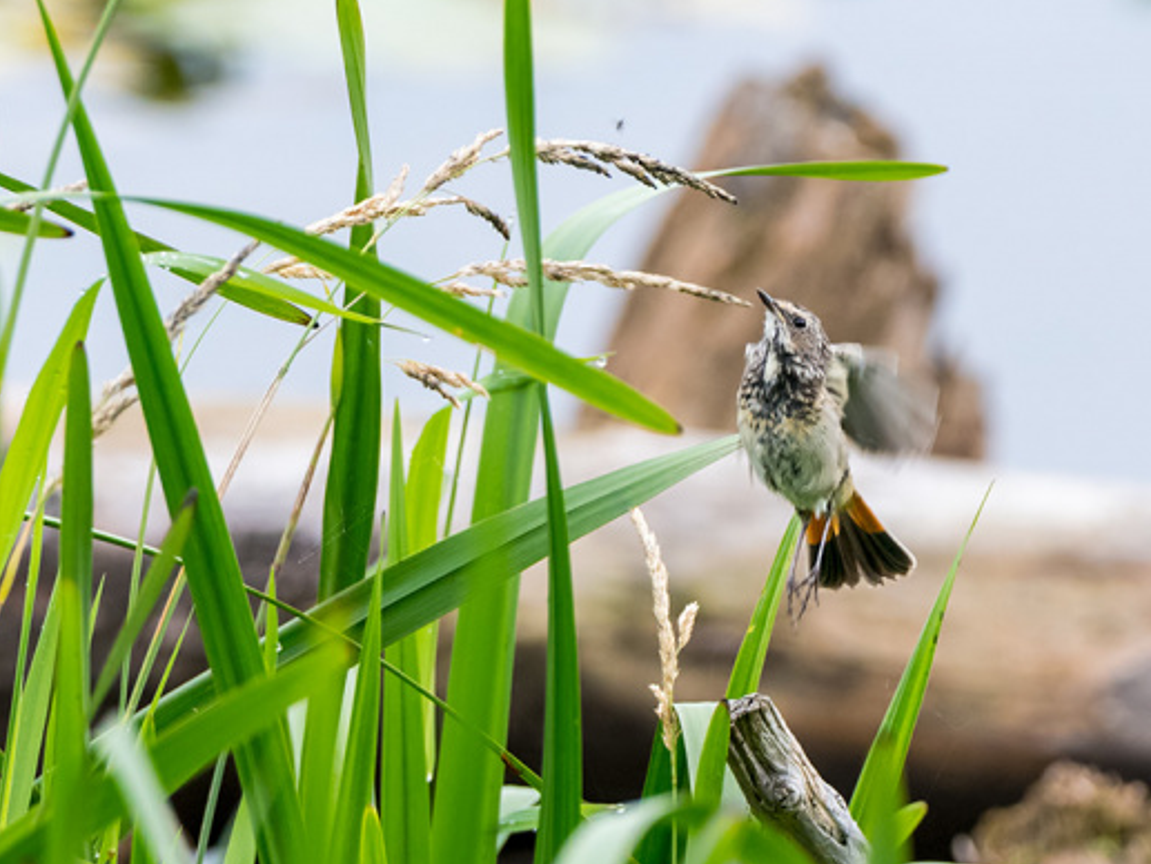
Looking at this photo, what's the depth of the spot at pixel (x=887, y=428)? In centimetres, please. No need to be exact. 100 cm.
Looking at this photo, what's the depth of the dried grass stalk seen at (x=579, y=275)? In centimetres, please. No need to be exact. 79 cm.
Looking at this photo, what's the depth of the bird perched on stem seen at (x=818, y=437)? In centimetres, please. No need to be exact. 105 cm.
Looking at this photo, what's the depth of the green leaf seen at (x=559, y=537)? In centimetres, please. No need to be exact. 73 cm.
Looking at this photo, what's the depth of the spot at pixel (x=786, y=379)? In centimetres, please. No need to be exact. 107 cm.
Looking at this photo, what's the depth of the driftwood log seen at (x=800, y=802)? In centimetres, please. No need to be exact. 81 cm.
